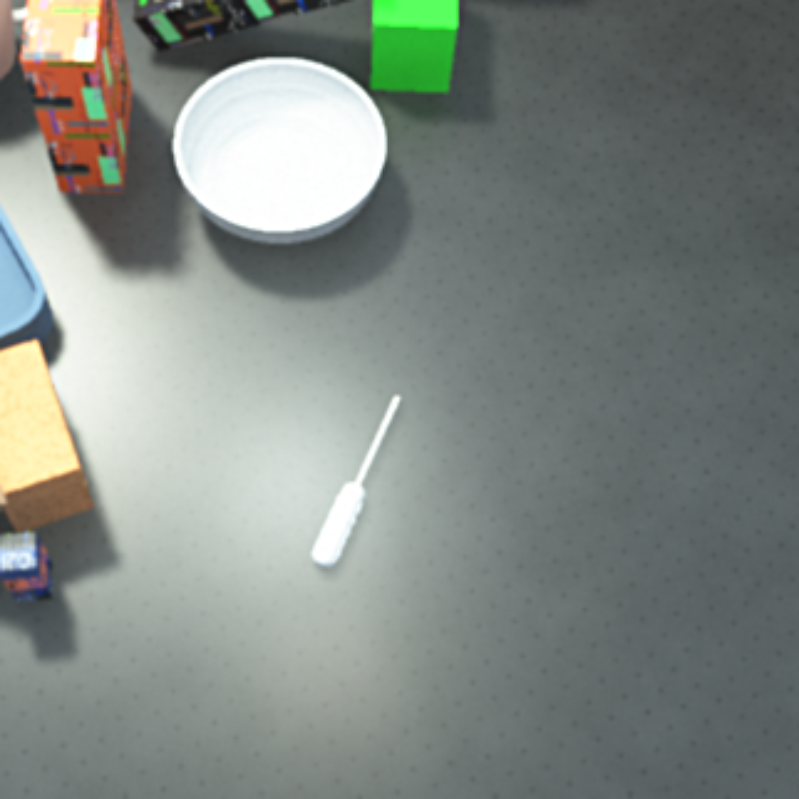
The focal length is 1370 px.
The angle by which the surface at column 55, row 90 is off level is 90 degrees.
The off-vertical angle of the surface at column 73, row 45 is 90 degrees.
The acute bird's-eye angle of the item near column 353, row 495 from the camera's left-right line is 68 degrees.
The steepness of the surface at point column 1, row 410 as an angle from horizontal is 0 degrees.
